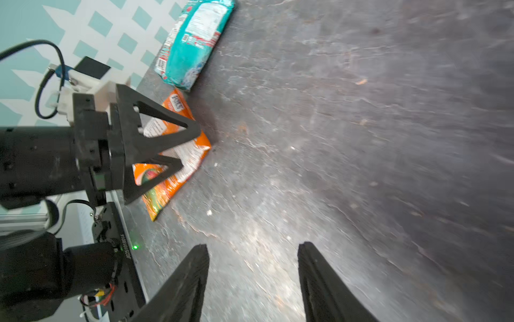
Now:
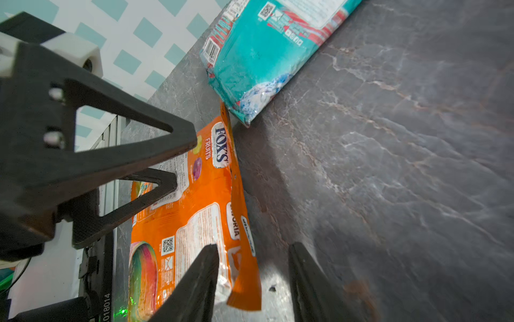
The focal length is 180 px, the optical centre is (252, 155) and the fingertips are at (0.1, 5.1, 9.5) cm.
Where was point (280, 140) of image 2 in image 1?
[205, 93]
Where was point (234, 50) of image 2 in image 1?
[174, 59]
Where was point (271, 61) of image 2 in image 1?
[192, 59]
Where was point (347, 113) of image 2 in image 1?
[228, 70]
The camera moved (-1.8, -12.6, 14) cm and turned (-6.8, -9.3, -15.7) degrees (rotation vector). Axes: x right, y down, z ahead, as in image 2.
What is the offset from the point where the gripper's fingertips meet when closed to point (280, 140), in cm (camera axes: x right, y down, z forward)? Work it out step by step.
Same point in image 1: (205, 93)
Lens distortion: small, but non-square pixels can throw off triangulation
Estimated depth ≈ 14.1 cm
Right of the camera = (x − centre x) × depth ÷ focal length = (280 − 252) × 14.1 ÷ 180 = 2.2 cm
Down from the camera = (y − centre y) × depth ÷ focal length = (140 − 155) × 14.1 ÷ 180 = -1.2 cm
Offset = (right, down, depth) − fingertips = (2.2, -1.2, 14.1) − (0.1, 5.1, 9.5) = (2.1, -6.3, 4.6) cm
Between the fingers? no
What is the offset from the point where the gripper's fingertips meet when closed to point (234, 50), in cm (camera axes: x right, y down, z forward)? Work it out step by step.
Same point in image 1: (174, 59)
Lens distortion: small, but non-square pixels can throw off triangulation
Estimated depth ≈ 16.1 cm
Right of the camera ≈ -1.6 cm
Down from the camera ≈ -8.7 cm
Offset = (right, down, depth) − fingertips = (-1.6, -8.7, 16.1) − (0.1, 5.1, 9.5) = (-1.7, -13.8, 6.6) cm
Between the fingers? no
